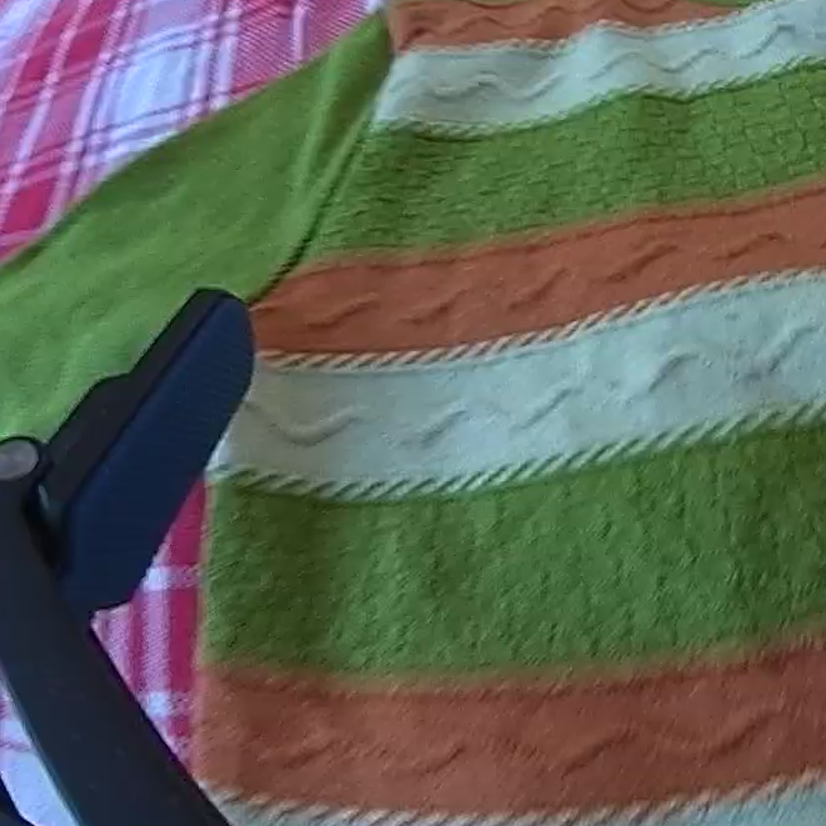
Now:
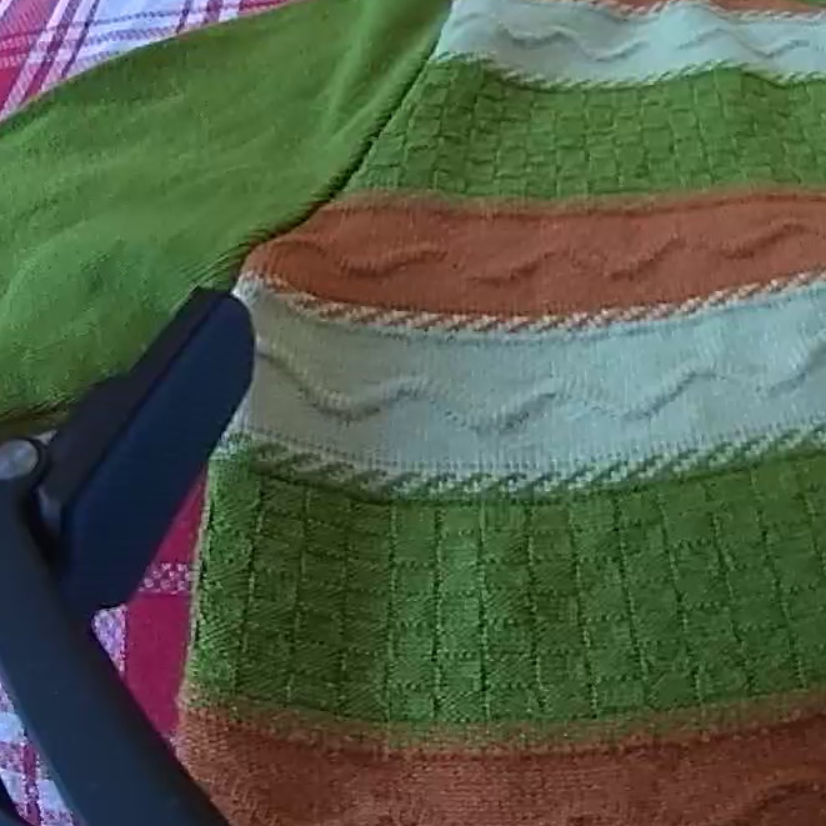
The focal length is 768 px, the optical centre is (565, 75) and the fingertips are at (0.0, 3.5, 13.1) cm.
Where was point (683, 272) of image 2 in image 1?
[567, 299]
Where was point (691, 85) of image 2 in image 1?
[595, 116]
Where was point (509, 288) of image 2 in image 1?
[429, 325]
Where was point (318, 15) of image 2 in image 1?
[289, 93]
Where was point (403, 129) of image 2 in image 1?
[346, 197]
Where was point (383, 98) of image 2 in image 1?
[334, 169]
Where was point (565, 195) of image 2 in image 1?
[478, 238]
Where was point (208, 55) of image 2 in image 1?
[201, 147]
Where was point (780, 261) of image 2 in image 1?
[649, 282]
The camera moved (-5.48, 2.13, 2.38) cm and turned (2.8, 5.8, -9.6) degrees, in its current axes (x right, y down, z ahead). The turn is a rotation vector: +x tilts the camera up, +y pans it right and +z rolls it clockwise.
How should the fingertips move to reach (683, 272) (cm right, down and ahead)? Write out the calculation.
Same point in image 1: (567, 299)
Lens distortion: small
Corrected for the turn = (567, 299) rotated by (-2.8, -5.8, 9.6) degrees = (447, 333)
Parallax in x = 447 − 683 = -236 px
Pixels from centre = 447 − 565 = -118 px
Depth = (focal length × move right − pixels from centre × move ahead) ÷ parallax = (768 × (-5.48) − (-118) × 2.38) ÷ (-236) = (-4208.64 − (-280.84)) ÷ (-236) = -3927.8 ÷ (-236) = 16.6 cm
Right of the camera ≈ 2.7 cm
Down from the camera ≈ 4.4 cm
From the fingertips = (right, down, depth) − fingertips = (2.7, 4.4, 16.6) − (0.0, 3.5, 13.1) = (2.7, 0.9, 3.5) cm
If I closed now, would that point be between the fingertips? no
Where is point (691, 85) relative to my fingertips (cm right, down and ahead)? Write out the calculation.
Same point in image 1: (595, 116)
Lens distortion: small
Corrected for the turn = (595, 116) rotated by (-2.8, -5.8, 9.6) degrees = (507, 152)
Parallax in x = 507 − 691 = -184 px
Pixels from centre = 507 − 565 = -58 px
Depth = (focal length × move right − pixels from centre × move ahead) ÷ parallax = (768 × (-5.48) − (-58) × 2.38) ÷ (-184) = (-4208.64 − (-138.04)) ÷ (-184) = -4070.6 ÷ (-184) = 22.1 cm
Right of the camera = (x − centre x) × depth ÷ focal length = (691 − 565) × 22.1 ÷ 768 = 3.6 cm
Down from the camera = (y − centre y) × depth ÷ focal length = (85 − 75) × 22.1 ÷ 768 = 0.3 cm
From the fingertips = (right, down, depth) − fingertips = (3.6, 0.3, 22.1) − (0.0, 3.5, 13.1) = (3.6, -3.2, 9.0) cm
If I closed now, would that point be between the fingertips? no
